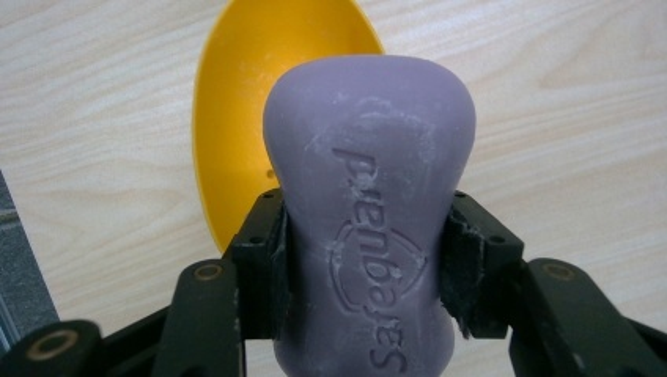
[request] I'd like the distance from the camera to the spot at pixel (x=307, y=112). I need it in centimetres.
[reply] Its depth is about 6.9 centimetres.
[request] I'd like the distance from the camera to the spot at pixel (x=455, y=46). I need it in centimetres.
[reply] Its depth is about 18.2 centimetres.
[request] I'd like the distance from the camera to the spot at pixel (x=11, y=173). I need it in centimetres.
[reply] Its depth is about 17.6 centimetres.
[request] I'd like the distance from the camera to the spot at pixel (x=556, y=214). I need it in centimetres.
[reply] Its depth is about 19.4 centimetres.
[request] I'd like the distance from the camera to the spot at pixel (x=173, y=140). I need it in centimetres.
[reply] Its depth is about 17.9 centimetres.
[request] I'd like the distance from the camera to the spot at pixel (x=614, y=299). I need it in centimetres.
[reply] Its depth is about 20.1 centimetres.
